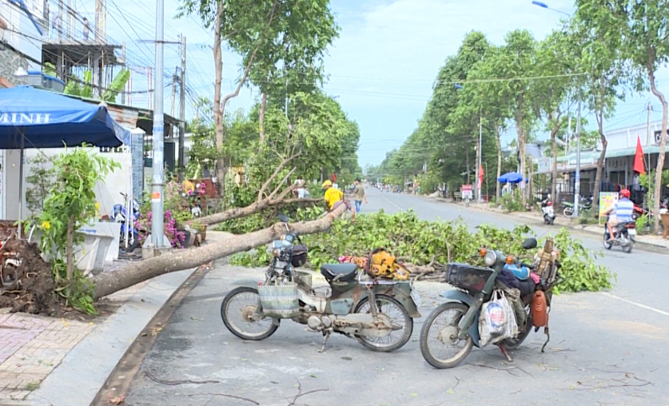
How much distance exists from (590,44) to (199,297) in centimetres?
2179

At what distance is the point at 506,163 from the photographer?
217 ft

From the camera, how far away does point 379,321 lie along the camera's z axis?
266 inches

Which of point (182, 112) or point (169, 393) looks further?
point (182, 112)

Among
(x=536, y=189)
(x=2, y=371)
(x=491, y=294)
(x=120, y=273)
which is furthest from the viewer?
(x=536, y=189)

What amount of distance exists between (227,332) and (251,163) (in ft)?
48.2

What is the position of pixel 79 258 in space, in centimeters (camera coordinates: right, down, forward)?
(-377, 82, 954)

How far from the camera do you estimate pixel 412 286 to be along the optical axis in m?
7.05

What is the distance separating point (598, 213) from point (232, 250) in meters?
26.3

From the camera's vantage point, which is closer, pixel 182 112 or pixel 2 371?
pixel 2 371

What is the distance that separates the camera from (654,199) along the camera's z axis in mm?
23812

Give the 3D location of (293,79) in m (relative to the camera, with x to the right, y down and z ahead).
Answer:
(-2.06, -6.22, 32.53)

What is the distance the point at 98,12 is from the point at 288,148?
10.2 metres

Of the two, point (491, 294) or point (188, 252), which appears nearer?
point (491, 294)

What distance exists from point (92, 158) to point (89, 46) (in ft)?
78.9

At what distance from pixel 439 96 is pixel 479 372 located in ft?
184

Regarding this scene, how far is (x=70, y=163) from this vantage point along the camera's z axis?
7.00 metres

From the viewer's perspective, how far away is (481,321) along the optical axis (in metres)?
6.26

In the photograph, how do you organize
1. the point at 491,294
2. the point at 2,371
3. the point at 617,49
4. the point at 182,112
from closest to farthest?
the point at 2,371, the point at 491,294, the point at 617,49, the point at 182,112

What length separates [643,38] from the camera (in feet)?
75.6

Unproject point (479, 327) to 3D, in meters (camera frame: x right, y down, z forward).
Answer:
(1.41, 1.21, 6.28)

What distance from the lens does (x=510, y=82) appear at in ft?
130

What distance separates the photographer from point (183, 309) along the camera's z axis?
900 centimetres
